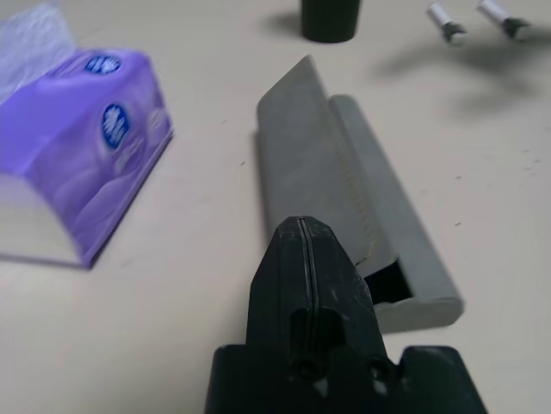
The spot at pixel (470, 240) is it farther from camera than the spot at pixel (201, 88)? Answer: No.
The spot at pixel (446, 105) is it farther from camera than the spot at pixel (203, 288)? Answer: Yes.
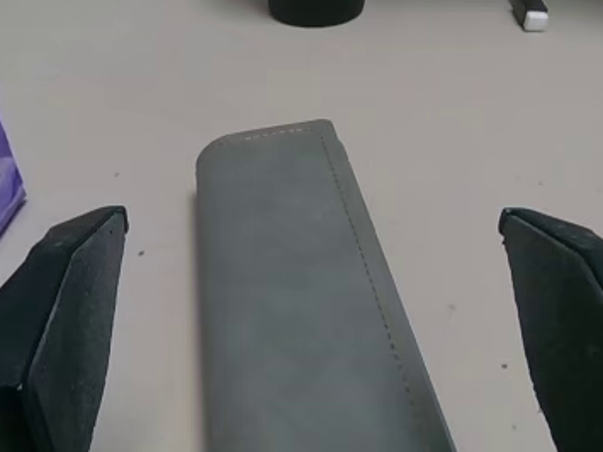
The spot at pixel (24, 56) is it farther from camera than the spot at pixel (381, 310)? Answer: Yes.
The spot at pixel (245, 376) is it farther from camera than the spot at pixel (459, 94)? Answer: No.
